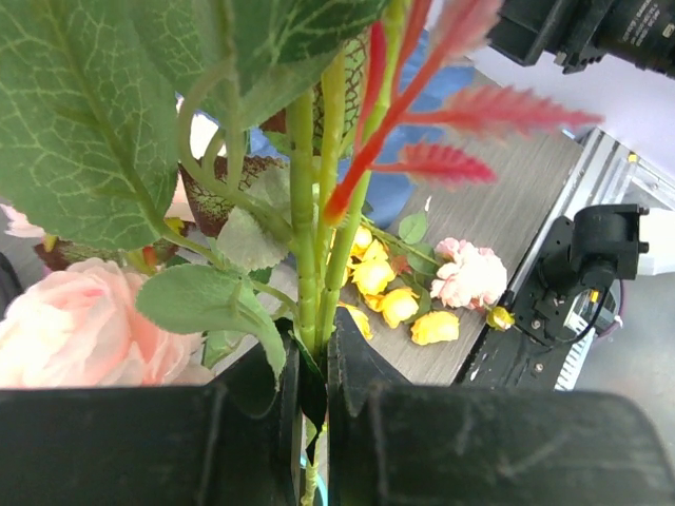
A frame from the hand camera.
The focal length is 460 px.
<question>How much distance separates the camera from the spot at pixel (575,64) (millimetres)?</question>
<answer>Depth: 358 mm.</answer>
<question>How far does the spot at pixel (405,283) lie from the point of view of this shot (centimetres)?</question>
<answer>About 56.2 cm.</answer>
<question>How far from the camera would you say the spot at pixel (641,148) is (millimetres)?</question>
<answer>772 mm, roughly.</answer>
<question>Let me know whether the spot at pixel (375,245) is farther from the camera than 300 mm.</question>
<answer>yes</answer>
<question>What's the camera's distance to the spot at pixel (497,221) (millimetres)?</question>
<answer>The depth is 667 mm.</answer>
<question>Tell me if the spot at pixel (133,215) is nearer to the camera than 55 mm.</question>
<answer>no</answer>
